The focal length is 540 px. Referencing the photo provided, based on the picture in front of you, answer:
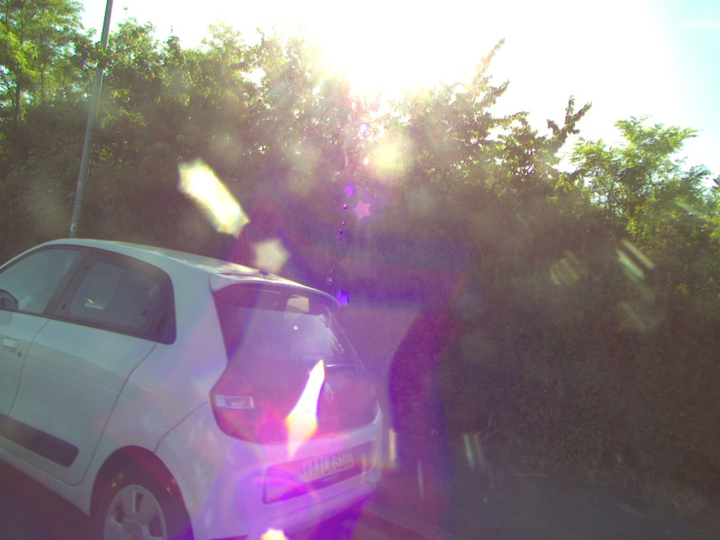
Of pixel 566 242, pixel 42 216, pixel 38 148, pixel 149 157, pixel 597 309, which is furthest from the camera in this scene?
pixel 38 148

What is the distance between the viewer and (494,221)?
26.2ft

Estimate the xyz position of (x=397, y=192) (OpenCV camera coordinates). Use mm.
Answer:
(487, -986, 7130)

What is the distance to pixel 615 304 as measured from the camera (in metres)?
5.14

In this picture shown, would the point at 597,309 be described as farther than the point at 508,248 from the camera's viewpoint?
No

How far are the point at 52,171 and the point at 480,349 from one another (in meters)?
10.4

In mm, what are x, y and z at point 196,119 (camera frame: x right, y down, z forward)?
(-3128, -2764, 10028)

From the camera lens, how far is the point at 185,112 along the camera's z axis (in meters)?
9.16

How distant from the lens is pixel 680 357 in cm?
481

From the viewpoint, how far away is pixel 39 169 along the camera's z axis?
1184 centimetres

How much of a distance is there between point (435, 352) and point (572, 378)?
1370 millimetres

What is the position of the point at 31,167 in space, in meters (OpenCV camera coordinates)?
(-7.51, -2.24, 11.84)

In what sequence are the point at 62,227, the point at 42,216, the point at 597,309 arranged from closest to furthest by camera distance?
the point at 597,309, the point at 62,227, the point at 42,216

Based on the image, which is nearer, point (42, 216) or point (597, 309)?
point (597, 309)

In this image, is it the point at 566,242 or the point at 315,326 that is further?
the point at 566,242

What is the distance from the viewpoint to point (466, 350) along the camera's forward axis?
18.2 feet

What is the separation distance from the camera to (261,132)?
11.1 m

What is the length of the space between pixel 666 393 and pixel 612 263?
205 cm

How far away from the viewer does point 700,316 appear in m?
4.81

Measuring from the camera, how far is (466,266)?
20.8 ft

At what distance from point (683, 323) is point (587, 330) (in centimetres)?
77

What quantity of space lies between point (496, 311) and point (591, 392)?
1.09 meters

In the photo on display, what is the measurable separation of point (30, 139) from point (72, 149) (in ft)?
8.90
